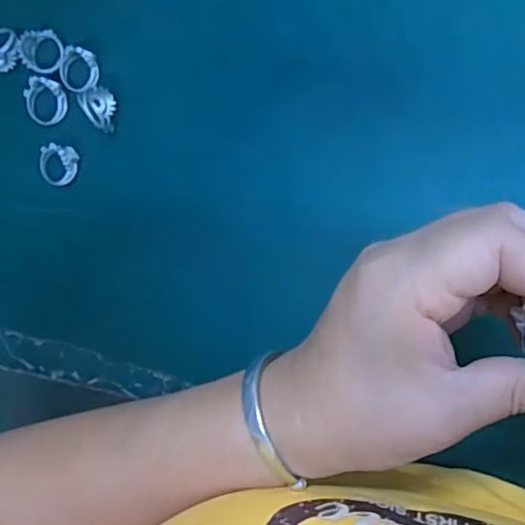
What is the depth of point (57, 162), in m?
0.314
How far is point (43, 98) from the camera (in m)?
0.312
